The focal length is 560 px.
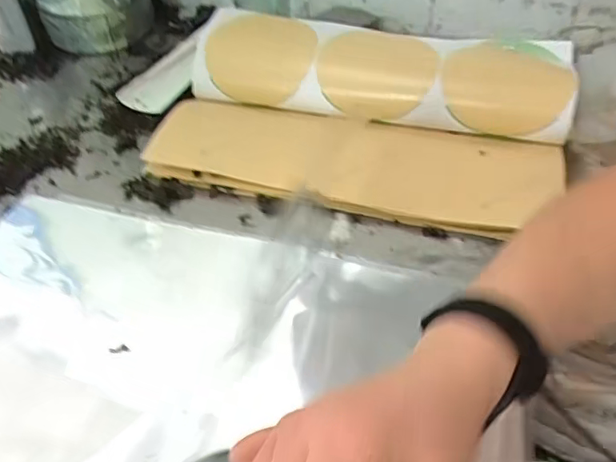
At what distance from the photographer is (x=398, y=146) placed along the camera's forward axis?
69.5 centimetres

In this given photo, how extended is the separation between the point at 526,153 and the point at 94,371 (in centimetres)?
54.4

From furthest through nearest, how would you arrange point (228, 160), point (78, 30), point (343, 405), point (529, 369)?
1. point (78, 30)
2. point (228, 160)
3. point (529, 369)
4. point (343, 405)

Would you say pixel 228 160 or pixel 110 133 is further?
pixel 110 133

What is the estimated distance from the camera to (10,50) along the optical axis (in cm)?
89.9

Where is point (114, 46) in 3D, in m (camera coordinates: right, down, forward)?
(-0.312, -0.297, 0.907)

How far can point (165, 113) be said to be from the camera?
0.782 m

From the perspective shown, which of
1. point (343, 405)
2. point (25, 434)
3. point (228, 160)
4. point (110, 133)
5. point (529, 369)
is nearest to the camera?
point (343, 405)

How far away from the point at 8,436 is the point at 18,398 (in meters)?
0.031

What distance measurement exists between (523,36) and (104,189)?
64.4cm

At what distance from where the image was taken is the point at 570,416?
95.3cm

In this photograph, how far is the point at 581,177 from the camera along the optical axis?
29.01 inches

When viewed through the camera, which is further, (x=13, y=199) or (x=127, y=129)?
(x=127, y=129)

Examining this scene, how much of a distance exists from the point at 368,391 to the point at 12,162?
0.621 m

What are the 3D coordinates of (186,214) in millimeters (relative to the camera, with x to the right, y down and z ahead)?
(-141, -19, 651)

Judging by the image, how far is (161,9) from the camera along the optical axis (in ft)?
3.336

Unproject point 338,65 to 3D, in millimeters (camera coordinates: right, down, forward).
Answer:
(42, -226, 766)

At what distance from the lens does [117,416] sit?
470mm

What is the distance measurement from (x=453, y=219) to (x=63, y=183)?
0.467m

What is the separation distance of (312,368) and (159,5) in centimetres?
78.1

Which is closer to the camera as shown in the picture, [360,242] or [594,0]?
[360,242]

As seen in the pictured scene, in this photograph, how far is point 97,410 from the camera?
0.475 metres

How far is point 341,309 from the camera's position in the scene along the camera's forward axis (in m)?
0.539
